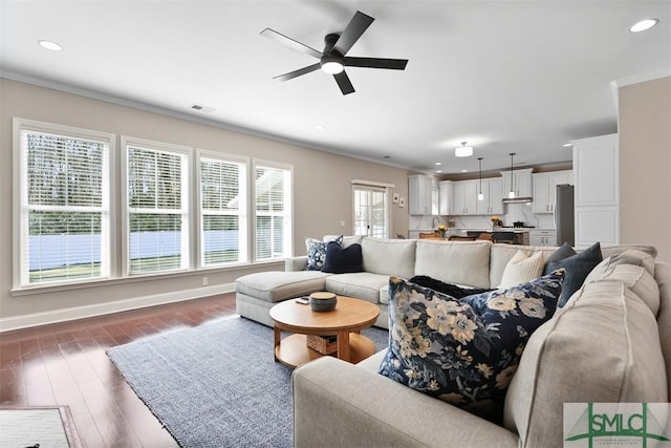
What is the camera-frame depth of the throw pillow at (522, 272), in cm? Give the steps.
Edges: (497, 288), (544, 252)
True span parallel to the image plane ≈ 45.7 cm
Span in pixels = sqrt((544 - 497)^2 + (288 - 252)^2) = 59 px
Focal length ≈ 320 px
Depth = focal length * true span / span in pixels = 320 * 45.7 / 59 = 247.9 cm
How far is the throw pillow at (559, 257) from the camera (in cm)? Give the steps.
Edges: (542, 273), (574, 248)
True span parallel to the image plane ≈ 31.2 cm
Span in pixels = sqrt((574 - 542)^2 + (273 - 248)^2) = 41 px
Depth = focal length * true span / span in pixels = 320 * 31.2 / 41 = 243.5 cm
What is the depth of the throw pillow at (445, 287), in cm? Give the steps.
Edges: (413, 276), (490, 291)
True span parallel to the image plane ≈ 29.1 cm
Span in pixels = sqrt((490 - 413)^2 + (291 - 276)^2) = 78 px
Depth = focal length * true span / span in pixels = 320 * 29.1 / 78 = 119.4 cm
